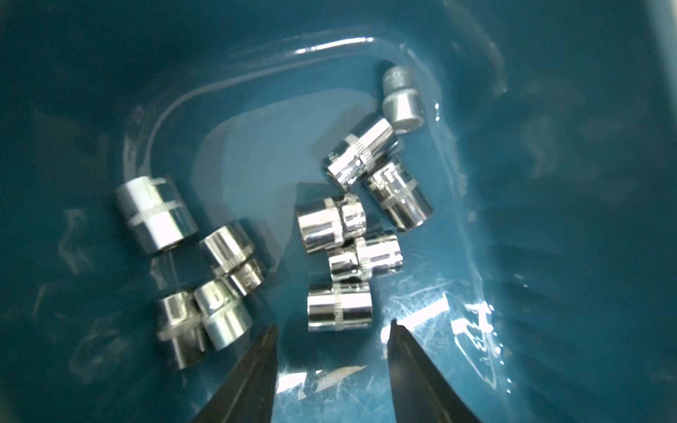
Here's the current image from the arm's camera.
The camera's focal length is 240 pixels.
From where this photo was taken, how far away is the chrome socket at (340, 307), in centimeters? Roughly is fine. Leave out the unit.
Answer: 9
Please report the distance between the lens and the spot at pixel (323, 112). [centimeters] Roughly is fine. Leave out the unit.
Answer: 11
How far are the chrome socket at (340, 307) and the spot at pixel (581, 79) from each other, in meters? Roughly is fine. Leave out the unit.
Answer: 0.10
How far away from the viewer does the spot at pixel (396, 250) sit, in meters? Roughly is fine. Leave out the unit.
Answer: 0.10
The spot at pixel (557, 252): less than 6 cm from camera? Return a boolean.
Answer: False
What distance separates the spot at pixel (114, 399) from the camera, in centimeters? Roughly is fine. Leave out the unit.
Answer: 7
